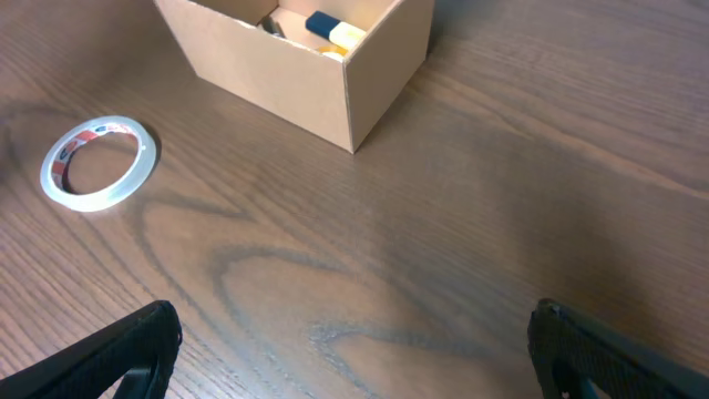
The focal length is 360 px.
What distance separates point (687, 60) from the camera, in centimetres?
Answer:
33.8cm
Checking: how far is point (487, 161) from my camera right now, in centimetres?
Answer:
29.9cm
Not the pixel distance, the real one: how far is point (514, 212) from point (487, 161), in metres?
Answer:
0.049m
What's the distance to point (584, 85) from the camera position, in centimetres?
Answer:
33.1cm
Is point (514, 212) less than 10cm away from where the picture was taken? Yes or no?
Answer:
no
